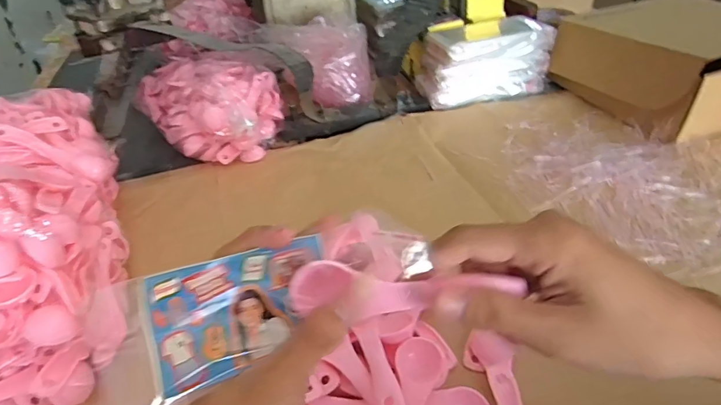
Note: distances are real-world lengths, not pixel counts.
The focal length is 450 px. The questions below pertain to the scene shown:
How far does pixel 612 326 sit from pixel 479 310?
5.6cm

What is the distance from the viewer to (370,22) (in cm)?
93.0

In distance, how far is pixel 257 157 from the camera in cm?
63.5

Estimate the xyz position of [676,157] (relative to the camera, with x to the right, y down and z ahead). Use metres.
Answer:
(0.399, -0.058, 0.569)

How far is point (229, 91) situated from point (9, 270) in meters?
0.33

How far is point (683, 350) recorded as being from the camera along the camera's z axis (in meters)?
0.20

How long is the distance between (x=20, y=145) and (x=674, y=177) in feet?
2.40

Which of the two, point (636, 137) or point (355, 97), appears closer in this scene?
point (636, 137)

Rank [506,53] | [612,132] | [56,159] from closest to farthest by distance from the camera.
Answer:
1. [56,159]
2. [612,132]
3. [506,53]

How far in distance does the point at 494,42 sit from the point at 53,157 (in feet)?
1.98

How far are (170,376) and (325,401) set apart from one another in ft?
0.50

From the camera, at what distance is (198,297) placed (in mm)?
219

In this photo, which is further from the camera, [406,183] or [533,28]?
[533,28]

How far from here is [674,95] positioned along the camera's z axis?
569 mm

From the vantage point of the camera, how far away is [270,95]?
0.66 meters

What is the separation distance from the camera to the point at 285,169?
0.62 meters

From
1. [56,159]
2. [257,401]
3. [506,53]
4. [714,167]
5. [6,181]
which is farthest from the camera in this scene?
[506,53]

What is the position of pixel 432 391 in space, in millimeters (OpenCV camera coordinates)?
(54, 143, 341)

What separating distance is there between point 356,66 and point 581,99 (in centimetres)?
36.7

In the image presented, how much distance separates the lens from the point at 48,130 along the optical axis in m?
0.49

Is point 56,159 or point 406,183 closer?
point 56,159

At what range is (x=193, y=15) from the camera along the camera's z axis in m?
0.92

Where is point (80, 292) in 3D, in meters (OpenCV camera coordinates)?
(-0.227, 0.073, 0.360)
